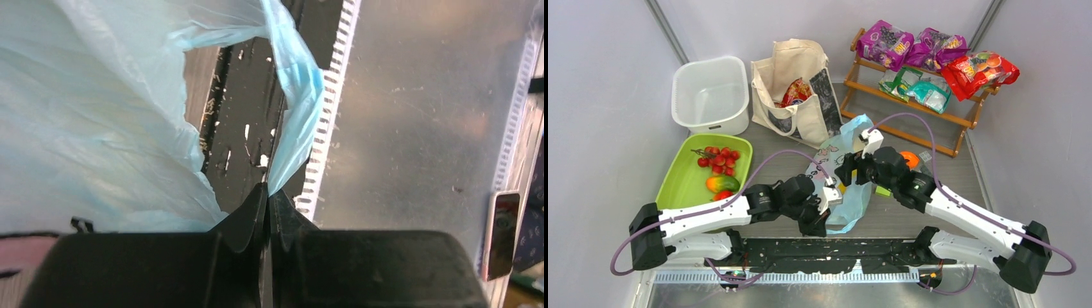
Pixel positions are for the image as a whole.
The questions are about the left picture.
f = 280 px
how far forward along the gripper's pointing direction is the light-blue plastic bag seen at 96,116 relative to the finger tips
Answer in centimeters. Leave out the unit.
7.8
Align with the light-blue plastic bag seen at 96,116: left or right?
left
